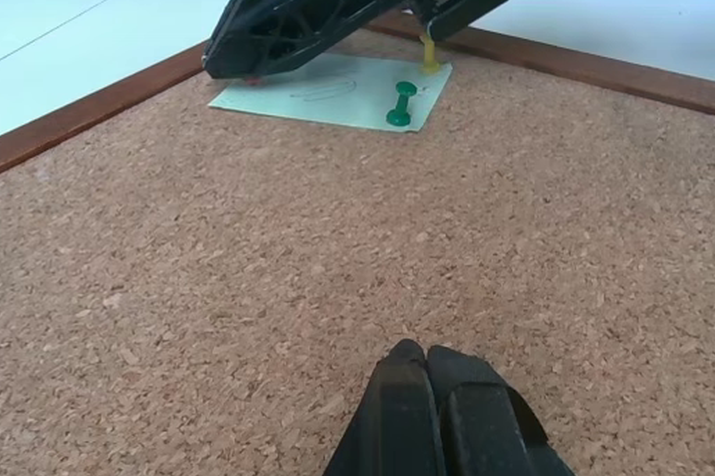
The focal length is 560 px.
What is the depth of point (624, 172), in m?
0.152
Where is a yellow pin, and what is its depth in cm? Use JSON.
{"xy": [428, 47], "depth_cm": 19.9}
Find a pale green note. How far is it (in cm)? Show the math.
Position in the image: (339, 99)
Opposite edges: (232, 82), (439, 98)
Size in pixels = √((439 − 232)² + (98 − 82)²) = 208 px
Actual size ≈ 7.6 cm
Distance = focal length × actual size / size in pixels = 560 × 7.6 / 208 = 20.5 cm
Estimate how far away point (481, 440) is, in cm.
7.0
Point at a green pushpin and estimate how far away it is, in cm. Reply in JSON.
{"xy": [403, 107], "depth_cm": 17.6}
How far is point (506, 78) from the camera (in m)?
0.194
